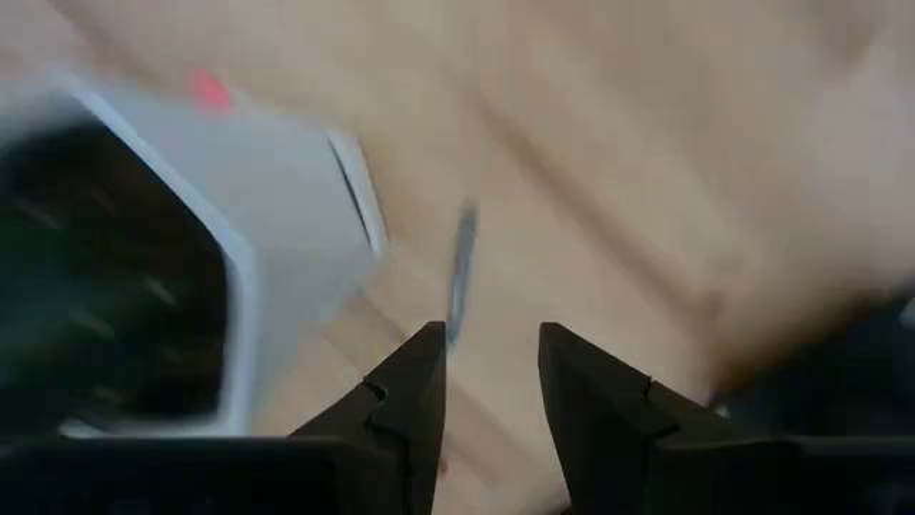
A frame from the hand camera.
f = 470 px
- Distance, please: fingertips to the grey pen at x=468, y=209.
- Distance is 6.3 inches.
